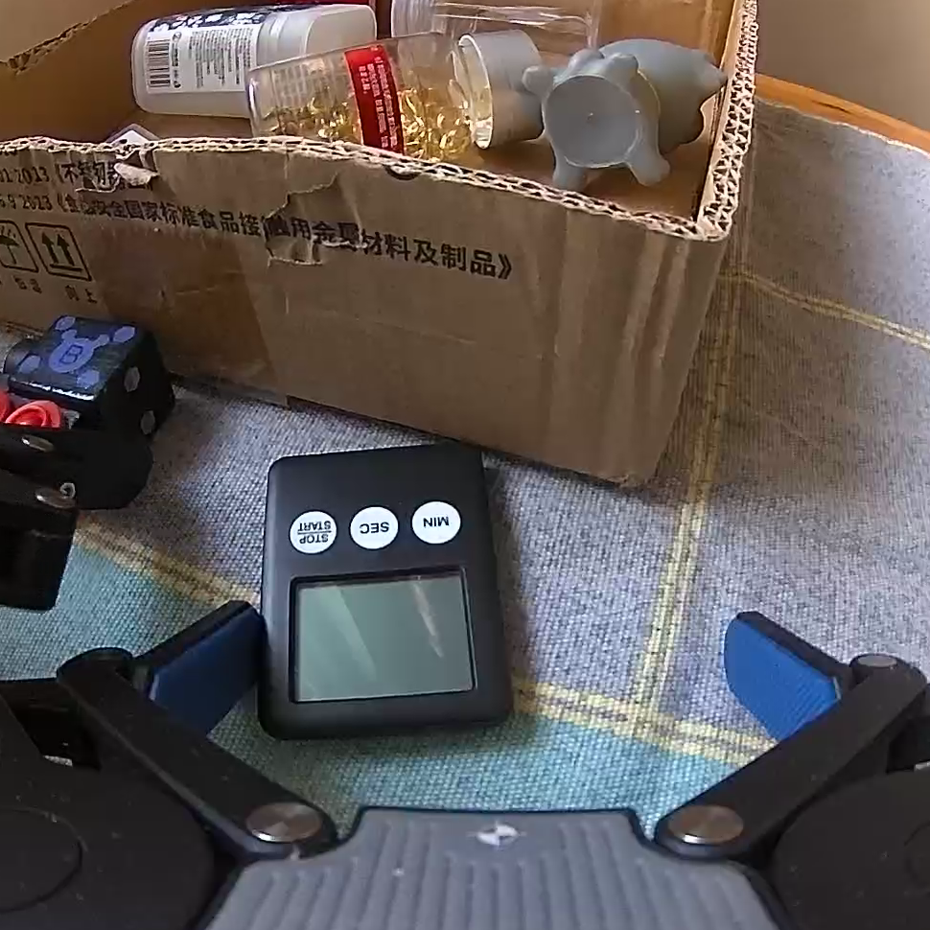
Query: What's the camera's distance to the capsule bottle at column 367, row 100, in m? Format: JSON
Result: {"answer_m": 0.190}
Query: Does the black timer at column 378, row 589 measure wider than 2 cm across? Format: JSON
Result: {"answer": true}
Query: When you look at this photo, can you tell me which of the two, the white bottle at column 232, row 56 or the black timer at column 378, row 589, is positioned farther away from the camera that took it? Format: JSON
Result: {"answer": "white bottle"}
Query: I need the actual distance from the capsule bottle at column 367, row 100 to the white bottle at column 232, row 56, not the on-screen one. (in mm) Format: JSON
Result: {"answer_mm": 75}
